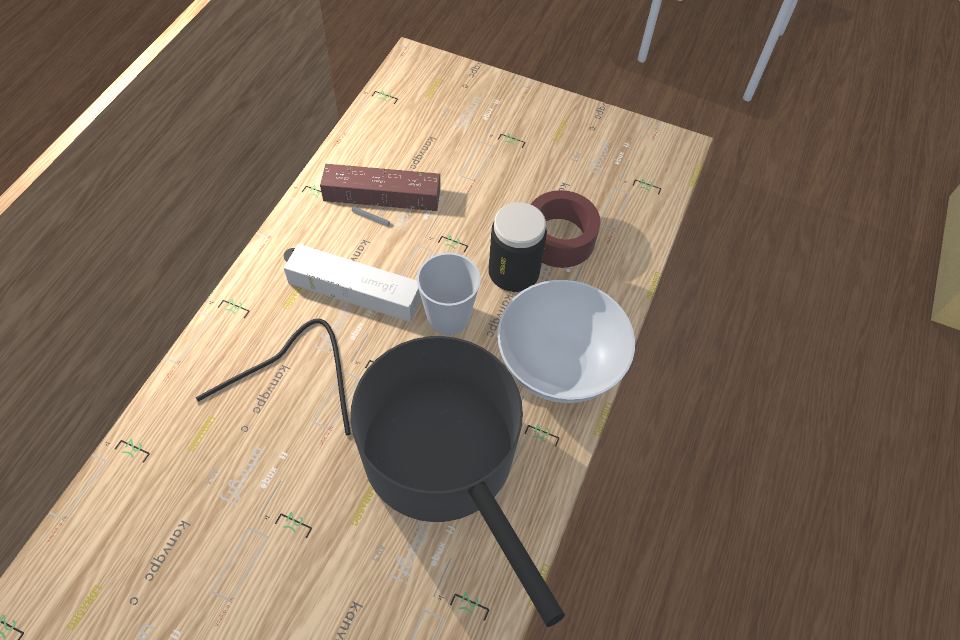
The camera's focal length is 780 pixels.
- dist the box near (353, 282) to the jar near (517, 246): 23.5 centimetres
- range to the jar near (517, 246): 104.0 centimetres
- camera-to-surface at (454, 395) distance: 104.2 centimetres
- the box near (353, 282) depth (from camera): 108.6 centimetres
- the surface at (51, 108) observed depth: 248.6 centimetres
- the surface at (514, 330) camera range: 106.9 centimetres
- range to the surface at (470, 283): 106.5 centimetres
